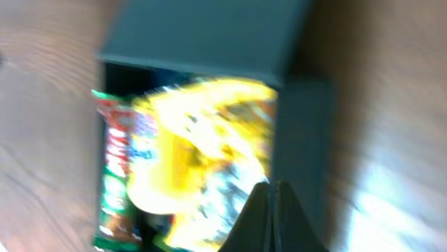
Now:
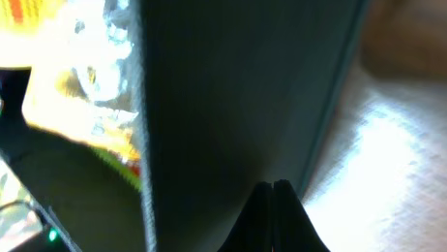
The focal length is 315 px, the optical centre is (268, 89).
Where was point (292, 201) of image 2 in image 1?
on the gripper
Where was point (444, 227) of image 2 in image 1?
out of view
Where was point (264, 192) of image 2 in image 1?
on the gripper
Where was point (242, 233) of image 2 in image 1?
on the gripper
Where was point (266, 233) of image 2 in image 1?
on the gripper
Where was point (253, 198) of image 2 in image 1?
on the gripper
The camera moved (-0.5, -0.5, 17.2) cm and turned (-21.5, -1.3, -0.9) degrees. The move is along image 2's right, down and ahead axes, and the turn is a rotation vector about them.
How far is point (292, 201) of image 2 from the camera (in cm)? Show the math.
In image 1: it moves with the camera, so can't triangulate
Estimated depth ≈ 7.7 cm
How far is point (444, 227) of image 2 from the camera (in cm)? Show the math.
In image 1: out of view, so can't triangulate
Estimated depth ≈ 11.1 cm
